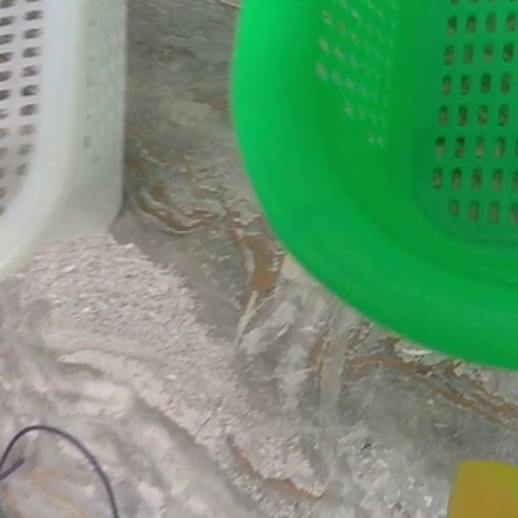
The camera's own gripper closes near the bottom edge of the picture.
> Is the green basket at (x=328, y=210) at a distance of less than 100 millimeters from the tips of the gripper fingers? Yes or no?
Yes
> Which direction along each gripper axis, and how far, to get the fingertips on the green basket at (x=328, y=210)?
25 millimeters to the right, 28 millimeters up and 54 millimeters forward
